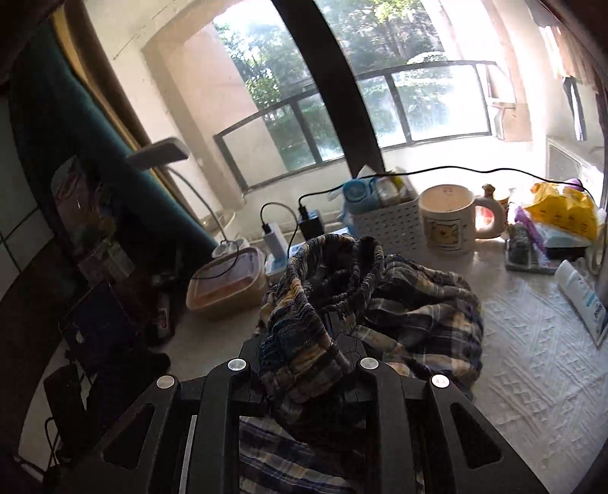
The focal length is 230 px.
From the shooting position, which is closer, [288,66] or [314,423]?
[314,423]

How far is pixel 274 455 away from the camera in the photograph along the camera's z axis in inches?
7.30

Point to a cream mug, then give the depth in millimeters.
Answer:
[452, 219], 266 millimeters

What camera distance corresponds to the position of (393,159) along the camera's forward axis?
5.280 feet

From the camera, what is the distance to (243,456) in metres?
0.19

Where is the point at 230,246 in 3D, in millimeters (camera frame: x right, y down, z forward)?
(-153, -27, 482)

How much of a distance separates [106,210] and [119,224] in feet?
0.17

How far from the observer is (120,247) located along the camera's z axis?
43.4 cm

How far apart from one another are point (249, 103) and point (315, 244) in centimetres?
192.8

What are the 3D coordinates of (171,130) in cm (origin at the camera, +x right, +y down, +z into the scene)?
(-107.0, -105.9, 148.8)

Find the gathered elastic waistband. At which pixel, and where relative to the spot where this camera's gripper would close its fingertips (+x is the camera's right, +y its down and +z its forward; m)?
(341,266), offset (0.025, -0.032, 0.022)

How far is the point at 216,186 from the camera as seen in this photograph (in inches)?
76.60

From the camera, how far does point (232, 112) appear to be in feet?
5.31

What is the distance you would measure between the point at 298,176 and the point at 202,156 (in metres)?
0.87

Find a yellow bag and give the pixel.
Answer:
(562, 207)

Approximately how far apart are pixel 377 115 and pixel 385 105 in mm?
116

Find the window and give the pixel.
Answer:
(380, 114)

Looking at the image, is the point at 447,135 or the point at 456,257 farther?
the point at 447,135

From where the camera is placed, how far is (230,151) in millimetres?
1894

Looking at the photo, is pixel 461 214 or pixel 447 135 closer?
pixel 461 214

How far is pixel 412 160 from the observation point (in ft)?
4.98
